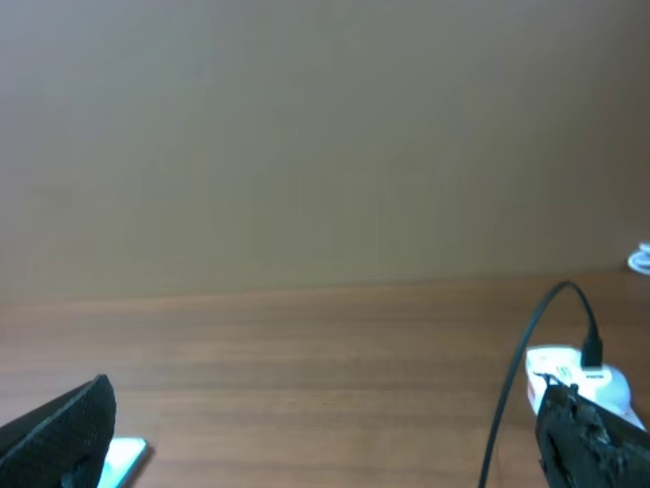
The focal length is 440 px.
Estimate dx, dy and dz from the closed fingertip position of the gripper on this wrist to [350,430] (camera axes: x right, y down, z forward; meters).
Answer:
(0.023, 0.135, 0.305)

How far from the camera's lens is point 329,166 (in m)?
0.61

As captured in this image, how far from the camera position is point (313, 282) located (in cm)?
68.3

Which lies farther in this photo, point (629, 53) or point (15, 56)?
point (15, 56)

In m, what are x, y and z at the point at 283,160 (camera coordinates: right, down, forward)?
(-0.058, -0.117, 0.616)

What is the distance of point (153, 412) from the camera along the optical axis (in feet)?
1.51

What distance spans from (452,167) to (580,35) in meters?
0.21

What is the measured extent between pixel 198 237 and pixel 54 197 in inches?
9.30

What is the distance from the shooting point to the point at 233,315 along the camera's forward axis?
63.2 centimetres

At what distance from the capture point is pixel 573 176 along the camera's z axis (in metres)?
0.57

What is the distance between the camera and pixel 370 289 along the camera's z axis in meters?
0.65

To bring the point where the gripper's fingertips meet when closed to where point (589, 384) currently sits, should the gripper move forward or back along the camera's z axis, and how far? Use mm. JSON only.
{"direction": "forward", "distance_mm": 239}

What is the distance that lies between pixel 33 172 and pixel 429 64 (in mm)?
606

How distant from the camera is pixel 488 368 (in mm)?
451

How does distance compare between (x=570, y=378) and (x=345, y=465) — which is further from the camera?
(x=345, y=465)

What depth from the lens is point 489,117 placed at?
0.56 m

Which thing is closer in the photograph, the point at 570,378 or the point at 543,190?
the point at 570,378

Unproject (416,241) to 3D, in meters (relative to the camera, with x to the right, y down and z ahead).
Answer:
(0.132, -0.003, 0.636)

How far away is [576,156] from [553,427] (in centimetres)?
57.1

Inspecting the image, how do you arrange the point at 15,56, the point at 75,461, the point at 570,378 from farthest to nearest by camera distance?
1. the point at 15,56
2. the point at 570,378
3. the point at 75,461

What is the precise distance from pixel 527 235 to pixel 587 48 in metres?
0.24

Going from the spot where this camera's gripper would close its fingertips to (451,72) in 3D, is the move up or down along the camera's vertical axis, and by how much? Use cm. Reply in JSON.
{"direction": "up", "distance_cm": 24.8}

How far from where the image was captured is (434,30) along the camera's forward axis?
52.8 cm

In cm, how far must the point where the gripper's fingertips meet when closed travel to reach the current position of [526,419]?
35.7

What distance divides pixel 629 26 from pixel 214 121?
0.52 meters

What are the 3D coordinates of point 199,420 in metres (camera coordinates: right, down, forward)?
(-0.125, 0.177, 0.439)

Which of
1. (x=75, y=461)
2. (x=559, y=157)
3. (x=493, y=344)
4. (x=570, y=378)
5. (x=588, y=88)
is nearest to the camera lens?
(x=75, y=461)
